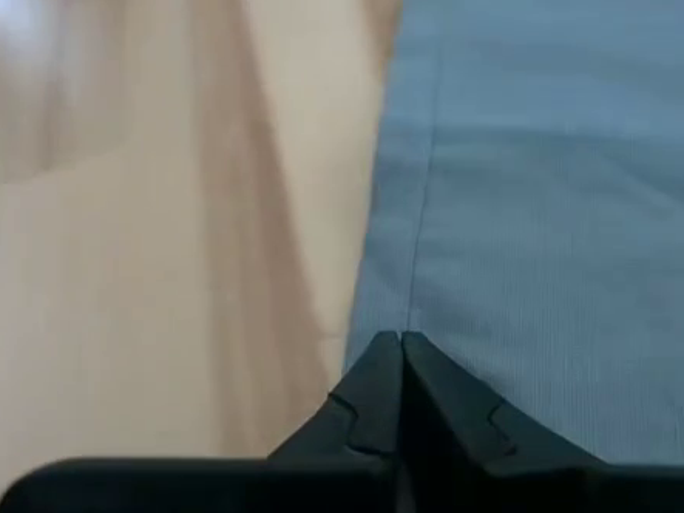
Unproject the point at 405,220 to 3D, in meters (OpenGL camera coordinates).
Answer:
(0.015, 0.009, -0.120)

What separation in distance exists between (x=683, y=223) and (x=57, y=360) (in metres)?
0.148

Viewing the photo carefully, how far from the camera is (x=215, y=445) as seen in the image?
4.08 inches

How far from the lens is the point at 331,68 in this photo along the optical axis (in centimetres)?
14.1

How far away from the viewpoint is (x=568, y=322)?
10.8 cm

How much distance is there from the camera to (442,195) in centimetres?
12.2

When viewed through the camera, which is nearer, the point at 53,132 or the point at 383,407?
the point at 383,407

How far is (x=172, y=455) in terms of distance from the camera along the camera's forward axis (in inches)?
4.11

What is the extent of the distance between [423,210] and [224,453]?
2.75 inches

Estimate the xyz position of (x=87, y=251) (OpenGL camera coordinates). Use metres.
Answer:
(-0.065, 0.001, -0.130)

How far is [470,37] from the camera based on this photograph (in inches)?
5.44

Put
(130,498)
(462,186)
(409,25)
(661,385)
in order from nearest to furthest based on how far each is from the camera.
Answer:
(130,498), (661,385), (462,186), (409,25)

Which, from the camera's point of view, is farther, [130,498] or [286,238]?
[286,238]

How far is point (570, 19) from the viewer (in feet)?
0.443

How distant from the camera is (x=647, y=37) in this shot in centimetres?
13.0

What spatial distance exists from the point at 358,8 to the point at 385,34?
0.014 m

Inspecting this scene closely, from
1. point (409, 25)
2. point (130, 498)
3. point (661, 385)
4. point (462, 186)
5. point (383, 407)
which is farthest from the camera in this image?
point (409, 25)

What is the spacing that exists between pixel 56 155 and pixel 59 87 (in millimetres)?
27

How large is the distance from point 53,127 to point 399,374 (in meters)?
0.131

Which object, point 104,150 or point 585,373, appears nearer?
point 585,373

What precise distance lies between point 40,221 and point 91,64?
56mm

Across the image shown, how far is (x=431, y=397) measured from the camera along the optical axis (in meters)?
0.076

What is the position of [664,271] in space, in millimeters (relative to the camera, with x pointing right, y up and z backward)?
(72, -3, -109)
